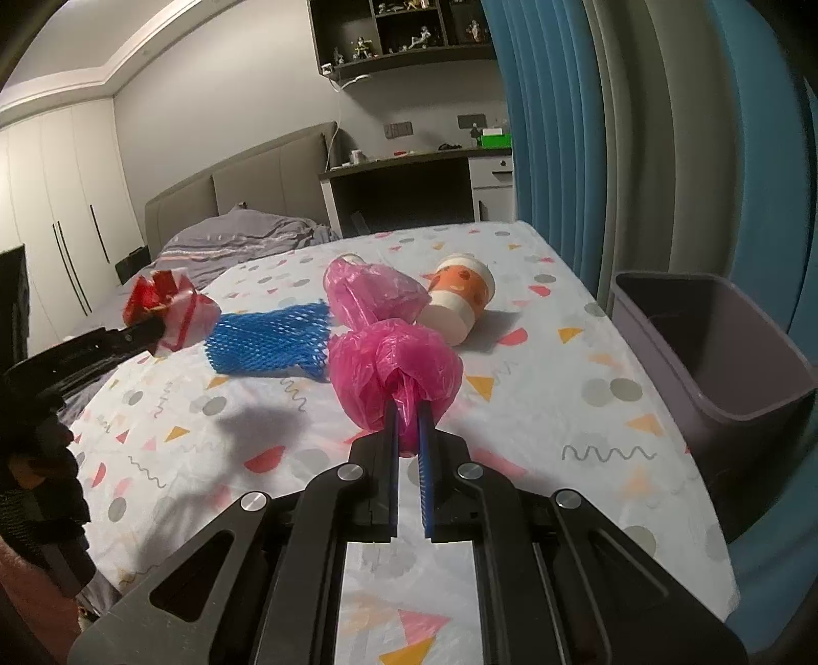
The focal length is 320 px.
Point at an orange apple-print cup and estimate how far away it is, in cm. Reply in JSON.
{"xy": [461, 289], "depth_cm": 30.4}
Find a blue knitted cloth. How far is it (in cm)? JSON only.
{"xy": [265, 342], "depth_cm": 30.3}
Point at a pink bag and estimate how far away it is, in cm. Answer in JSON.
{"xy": [387, 356], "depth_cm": 13.0}
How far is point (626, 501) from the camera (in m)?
0.147
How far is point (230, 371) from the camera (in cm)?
33.0
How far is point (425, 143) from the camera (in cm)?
171.6
